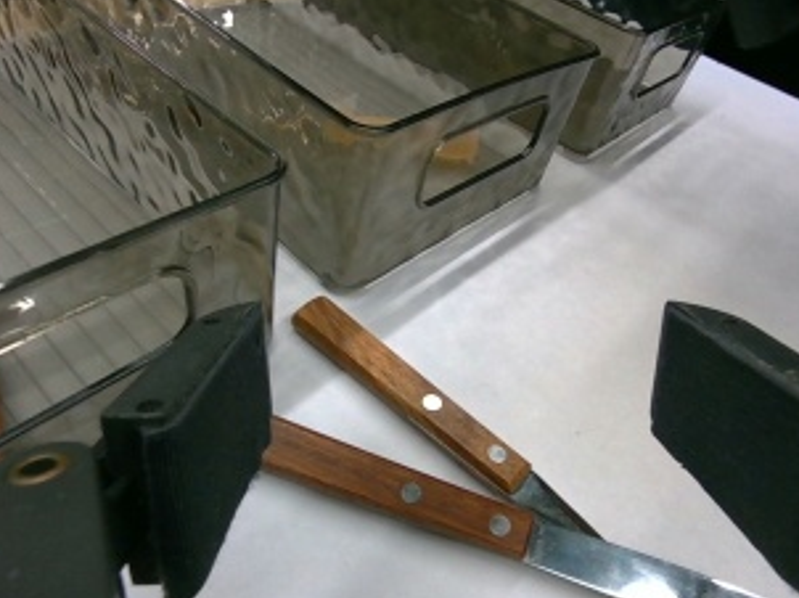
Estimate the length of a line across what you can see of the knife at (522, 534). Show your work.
Real size ~ 1.3 cm
Edge pixels: (515, 556), (531, 511)
Size in pixels = sqrt((531 - 515)**2 + (556 - 511)**2) = 48 px
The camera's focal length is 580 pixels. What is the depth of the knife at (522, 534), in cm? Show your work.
Depth = focal length * real size / size in pixels = 580 * 1.3 / 48 = 15.7 cm
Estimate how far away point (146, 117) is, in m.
0.201
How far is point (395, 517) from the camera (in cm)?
17.2
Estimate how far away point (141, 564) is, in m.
0.067
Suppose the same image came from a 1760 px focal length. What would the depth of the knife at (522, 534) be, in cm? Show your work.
Depth = focal length * real size / size in pixels = 1760 * 1.3 / 48 = 47.7 cm
